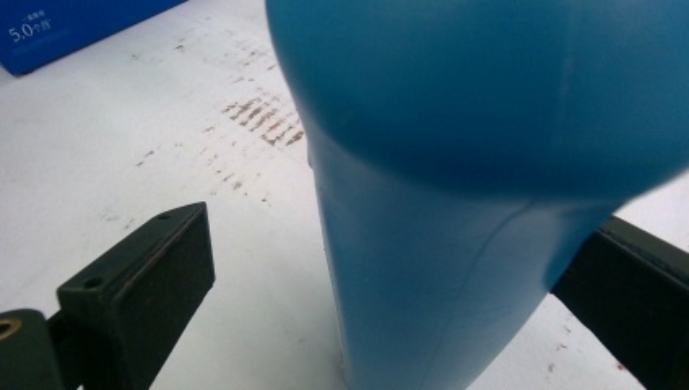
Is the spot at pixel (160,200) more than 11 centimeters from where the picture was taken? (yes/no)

Yes.

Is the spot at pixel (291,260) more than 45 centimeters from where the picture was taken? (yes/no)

No.

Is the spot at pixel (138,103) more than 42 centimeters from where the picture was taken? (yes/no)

No.

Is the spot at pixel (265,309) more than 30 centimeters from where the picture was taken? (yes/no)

No.

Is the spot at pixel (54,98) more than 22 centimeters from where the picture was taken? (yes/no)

Yes.

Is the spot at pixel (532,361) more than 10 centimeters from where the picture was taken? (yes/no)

Yes.

